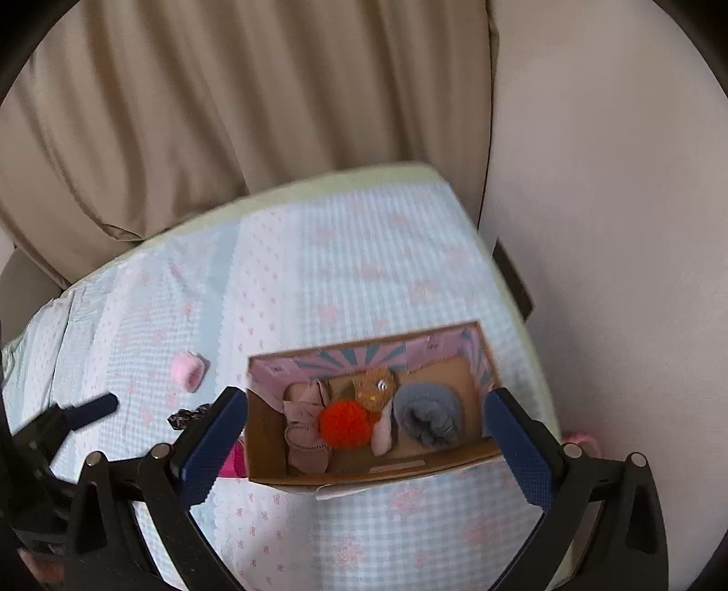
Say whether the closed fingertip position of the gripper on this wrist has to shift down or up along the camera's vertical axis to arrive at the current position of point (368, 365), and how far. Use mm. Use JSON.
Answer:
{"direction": "down", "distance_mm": 47}

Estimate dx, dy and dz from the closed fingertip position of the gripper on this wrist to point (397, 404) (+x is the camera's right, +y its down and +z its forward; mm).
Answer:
(40, 87, 213)

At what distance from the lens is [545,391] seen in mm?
369

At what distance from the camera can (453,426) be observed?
315 mm

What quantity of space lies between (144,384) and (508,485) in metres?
0.738

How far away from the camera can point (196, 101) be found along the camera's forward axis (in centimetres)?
52.6

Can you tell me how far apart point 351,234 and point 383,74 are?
49.7 centimetres

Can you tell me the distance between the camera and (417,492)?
32.6cm

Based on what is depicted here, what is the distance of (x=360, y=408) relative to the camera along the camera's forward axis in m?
0.368

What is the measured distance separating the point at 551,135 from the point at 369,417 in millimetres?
657

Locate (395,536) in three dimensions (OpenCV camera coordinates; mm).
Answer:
(43, 316, 292)

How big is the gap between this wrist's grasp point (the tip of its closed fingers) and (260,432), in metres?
0.281

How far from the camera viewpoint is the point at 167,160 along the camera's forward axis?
614 mm

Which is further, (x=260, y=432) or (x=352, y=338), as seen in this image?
(x=352, y=338)

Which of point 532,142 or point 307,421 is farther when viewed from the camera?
point 532,142

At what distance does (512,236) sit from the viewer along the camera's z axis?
0.704m

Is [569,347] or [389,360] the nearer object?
[389,360]

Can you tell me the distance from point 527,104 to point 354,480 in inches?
31.58

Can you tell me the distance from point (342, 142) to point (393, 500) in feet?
2.971

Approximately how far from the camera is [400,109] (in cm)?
70.2

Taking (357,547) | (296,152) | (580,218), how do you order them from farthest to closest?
1. (296,152)
2. (580,218)
3. (357,547)

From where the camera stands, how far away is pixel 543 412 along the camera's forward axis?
347 mm

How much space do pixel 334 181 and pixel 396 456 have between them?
2.324 feet

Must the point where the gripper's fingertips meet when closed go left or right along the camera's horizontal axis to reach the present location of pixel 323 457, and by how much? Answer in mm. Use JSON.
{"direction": "left", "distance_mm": 60}

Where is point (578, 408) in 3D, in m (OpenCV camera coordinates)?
(0.479, 0.226, 0.462)

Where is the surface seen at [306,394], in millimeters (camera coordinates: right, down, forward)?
(-88, 131, 406)

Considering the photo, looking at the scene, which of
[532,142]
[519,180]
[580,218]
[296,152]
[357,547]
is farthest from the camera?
[296,152]
